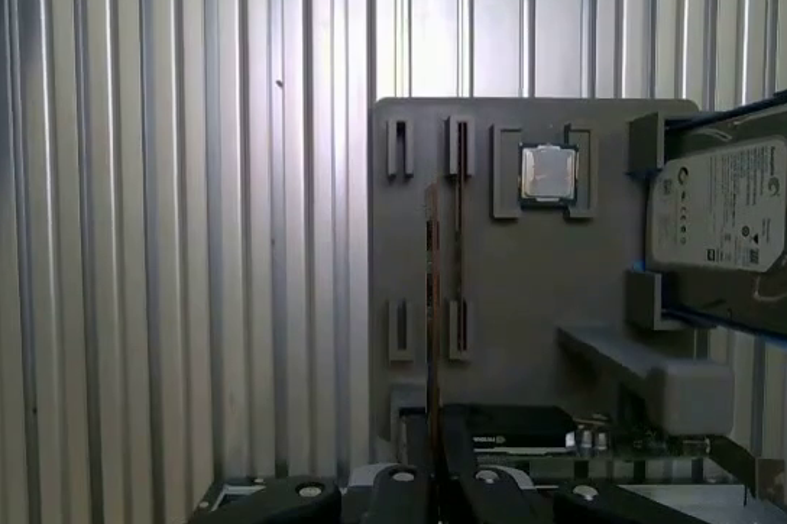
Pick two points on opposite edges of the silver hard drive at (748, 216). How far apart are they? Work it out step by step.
Real size ≈ 9.7 cm
Opposite edges: (747, 325), (749, 115)
Size in the image = sqrt((749 - 747)^2 + (325 - 115)^2) = 210 px
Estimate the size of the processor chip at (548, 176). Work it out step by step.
Real size ≈ 3.5 cm
Opposite edges: (548, 145), (548, 204)
Size in the image = 204 - 145 = 59 px
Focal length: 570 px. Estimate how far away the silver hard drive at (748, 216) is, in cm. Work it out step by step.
Distance = focal length * real size / size in the image = 570 * 9.7 / 210 = 26.3 cm
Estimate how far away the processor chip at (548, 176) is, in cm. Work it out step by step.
Distance = focal length * real size / size in the image = 570 * 3.5 / 59 = 33.8 cm
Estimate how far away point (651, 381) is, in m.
0.238
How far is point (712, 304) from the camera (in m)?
0.292
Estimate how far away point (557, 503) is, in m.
0.113
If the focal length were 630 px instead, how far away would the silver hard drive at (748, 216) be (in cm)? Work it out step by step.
Distance = focal length * real size / size in the image = 630 * 9.7 / 210 = 29.1 cm
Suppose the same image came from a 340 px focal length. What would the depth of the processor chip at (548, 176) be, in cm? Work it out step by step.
Distance = focal length * real size / size in the image = 340 * 3.5 / 59 = 20.2 cm
